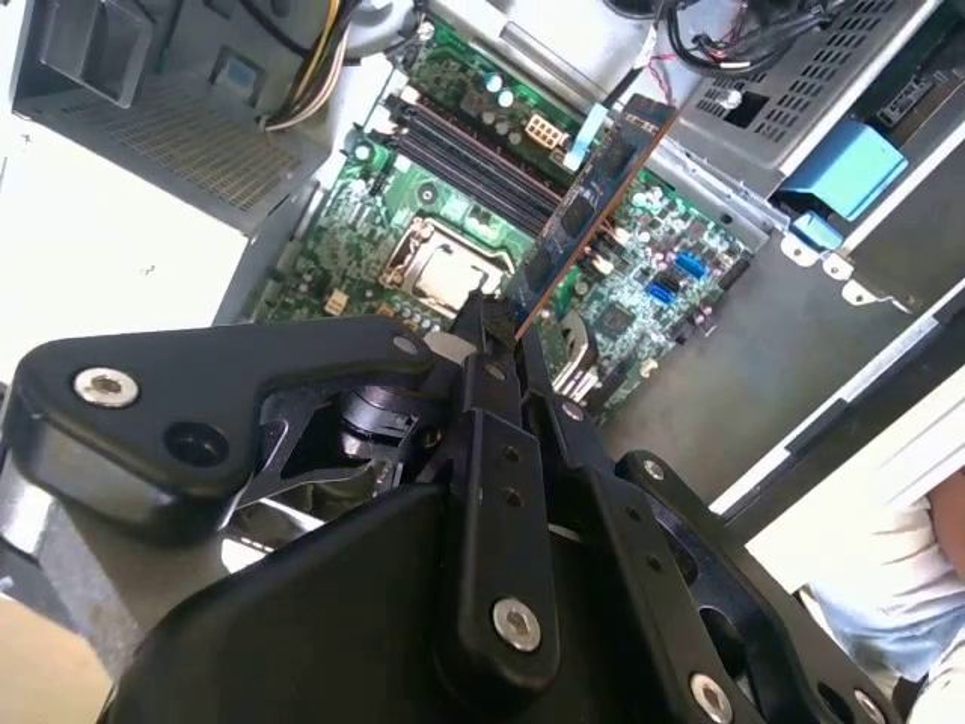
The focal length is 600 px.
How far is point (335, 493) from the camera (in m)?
0.306
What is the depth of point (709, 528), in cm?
10.6
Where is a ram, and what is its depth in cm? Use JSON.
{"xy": [596, 181], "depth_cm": 14.7}
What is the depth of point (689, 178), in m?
0.364
